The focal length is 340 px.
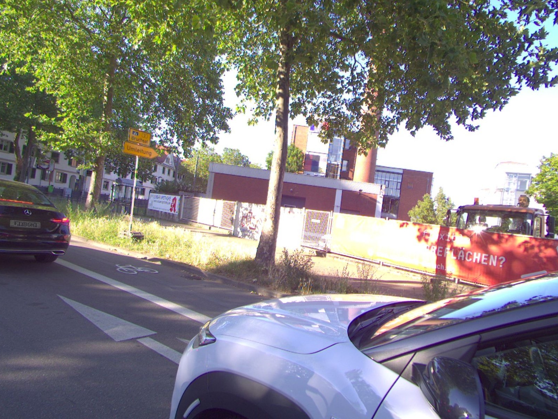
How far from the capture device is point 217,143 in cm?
1881

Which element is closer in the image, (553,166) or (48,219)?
(48,219)

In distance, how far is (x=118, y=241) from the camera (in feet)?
34.7

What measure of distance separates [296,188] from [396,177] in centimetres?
4194

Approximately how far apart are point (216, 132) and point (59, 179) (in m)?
51.7

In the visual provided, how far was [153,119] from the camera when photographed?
18.7 m

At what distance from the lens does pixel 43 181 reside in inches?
2177

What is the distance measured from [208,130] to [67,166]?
4933 centimetres

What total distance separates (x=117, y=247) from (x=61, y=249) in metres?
3.90

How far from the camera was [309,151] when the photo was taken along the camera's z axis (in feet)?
179

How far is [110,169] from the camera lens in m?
60.3

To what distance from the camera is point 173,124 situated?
20905 millimetres

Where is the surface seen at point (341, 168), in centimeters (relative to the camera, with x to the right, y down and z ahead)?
(1158, -730, 6276)

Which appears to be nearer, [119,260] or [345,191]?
[119,260]

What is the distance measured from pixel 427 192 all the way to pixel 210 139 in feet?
172

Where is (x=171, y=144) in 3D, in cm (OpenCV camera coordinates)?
(-616, -357, 2015)

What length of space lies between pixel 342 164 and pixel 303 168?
23.6 feet

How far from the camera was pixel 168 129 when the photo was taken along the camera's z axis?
21057mm

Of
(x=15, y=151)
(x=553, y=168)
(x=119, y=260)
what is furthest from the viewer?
(x=15, y=151)

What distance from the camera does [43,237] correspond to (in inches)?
238

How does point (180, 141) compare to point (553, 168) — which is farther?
point (553, 168)

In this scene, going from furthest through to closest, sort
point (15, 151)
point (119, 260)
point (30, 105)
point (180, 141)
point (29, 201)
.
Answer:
1. point (15, 151)
2. point (30, 105)
3. point (180, 141)
4. point (119, 260)
5. point (29, 201)

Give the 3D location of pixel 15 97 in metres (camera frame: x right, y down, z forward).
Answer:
(-20.83, -8.50, 28.51)
